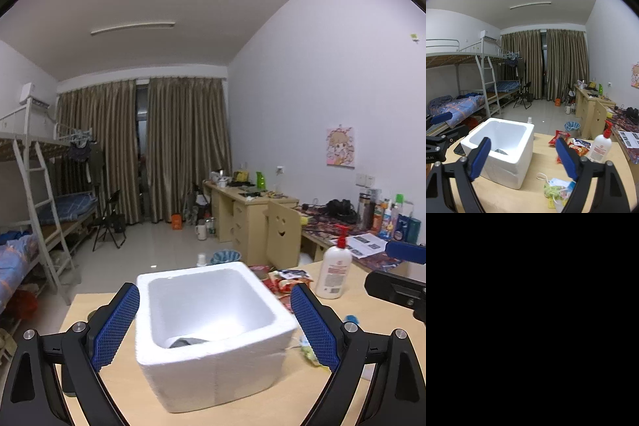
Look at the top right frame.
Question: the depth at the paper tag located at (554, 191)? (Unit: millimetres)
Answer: ~197 millimetres

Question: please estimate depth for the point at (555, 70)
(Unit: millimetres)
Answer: ~3206 millimetres

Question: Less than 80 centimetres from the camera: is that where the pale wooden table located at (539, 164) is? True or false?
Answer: true

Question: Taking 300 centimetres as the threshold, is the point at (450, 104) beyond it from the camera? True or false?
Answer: false

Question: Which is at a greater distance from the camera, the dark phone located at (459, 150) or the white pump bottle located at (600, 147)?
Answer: the dark phone

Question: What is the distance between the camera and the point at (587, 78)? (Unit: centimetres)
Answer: ~297.3 centimetres

